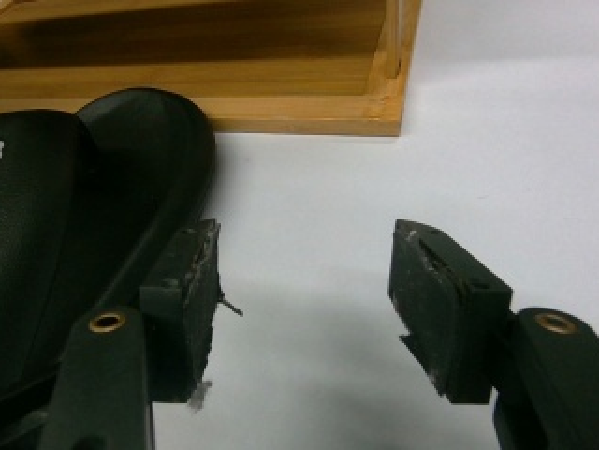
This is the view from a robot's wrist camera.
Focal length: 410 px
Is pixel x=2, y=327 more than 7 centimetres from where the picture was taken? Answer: yes
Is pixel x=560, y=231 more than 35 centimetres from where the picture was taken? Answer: no
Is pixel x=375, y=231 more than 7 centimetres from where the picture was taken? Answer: yes
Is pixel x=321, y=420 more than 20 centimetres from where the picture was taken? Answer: no
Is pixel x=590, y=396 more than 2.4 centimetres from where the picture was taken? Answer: yes
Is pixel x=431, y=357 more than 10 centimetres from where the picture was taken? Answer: no
